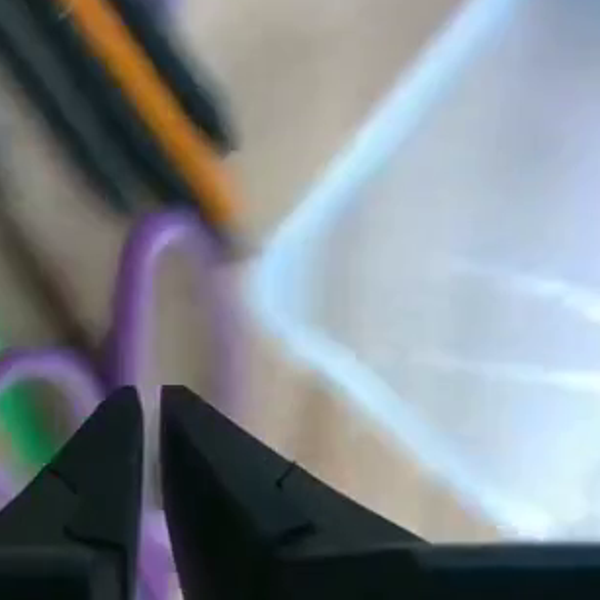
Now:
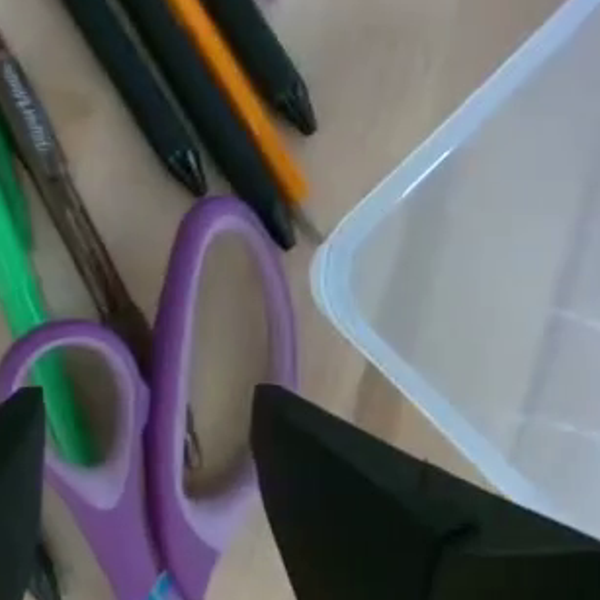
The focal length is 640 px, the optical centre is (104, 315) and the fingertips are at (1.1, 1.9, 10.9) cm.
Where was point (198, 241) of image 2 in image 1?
[143, 259]
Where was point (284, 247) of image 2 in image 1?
[224, 259]
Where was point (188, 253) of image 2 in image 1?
[135, 271]
